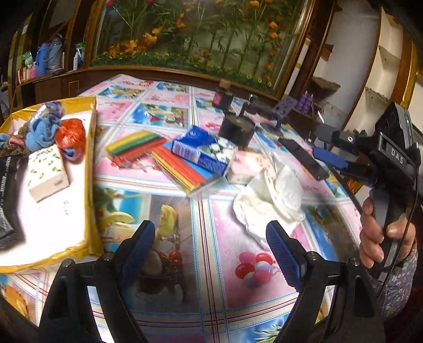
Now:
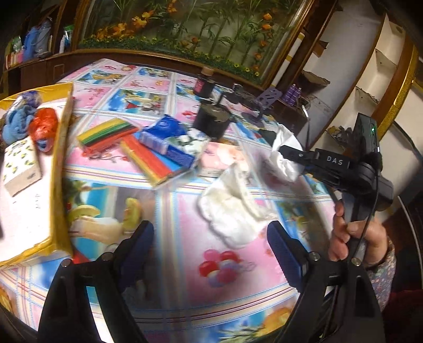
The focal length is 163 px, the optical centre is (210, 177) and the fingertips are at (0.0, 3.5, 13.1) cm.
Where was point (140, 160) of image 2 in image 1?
[172, 169]
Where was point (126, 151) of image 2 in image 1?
[157, 161]
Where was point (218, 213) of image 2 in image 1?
[251, 217]
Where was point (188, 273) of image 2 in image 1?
[225, 276]
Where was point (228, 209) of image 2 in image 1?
[260, 213]
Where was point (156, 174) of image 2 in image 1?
[190, 182]
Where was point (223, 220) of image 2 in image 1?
[256, 224]
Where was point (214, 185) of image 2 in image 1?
[245, 191]
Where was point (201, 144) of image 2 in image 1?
[231, 152]
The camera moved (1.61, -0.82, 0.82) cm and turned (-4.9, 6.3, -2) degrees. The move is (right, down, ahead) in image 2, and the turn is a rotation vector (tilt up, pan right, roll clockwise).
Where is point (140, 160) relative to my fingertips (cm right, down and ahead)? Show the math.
Match in image 1: (172, 169)
Lens distortion: too large to triangulate
Depth by eye: about 17.1 cm
Right of the camera: about -8.0 cm
Down from the camera: about -1.9 cm
From the fingertips = (right, down, depth) - fingertips = (-8.0, -1.9, 17.1) - (0.0, 3.5, 13.1) = (-8.0, -5.4, 4.0) cm
Would closing now pinch that exact spot? no
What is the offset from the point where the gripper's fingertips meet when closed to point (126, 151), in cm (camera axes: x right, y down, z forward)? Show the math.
Match in image 1: (157, 161)
Lens distortion: too large to triangulate
Depth by eye: about 17.6 cm
Right of the camera: about -10.2 cm
Down from the camera: about -3.1 cm
From the fingertips = (right, down, depth) - fingertips = (-10.2, -3.1, 17.6) - (0.0, 3.5, 13.1) = (-10.2, -6.6, 4.5) cm
Would closing now pinch that exact spot? no
